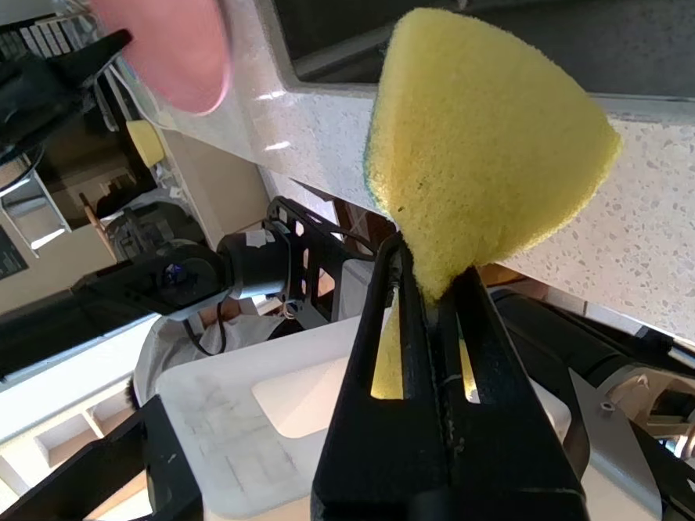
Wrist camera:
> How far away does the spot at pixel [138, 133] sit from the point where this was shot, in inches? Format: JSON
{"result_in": 53.2}
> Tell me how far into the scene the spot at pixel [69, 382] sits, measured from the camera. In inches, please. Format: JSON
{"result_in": 142.5}
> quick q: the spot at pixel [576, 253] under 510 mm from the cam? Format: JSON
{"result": true}
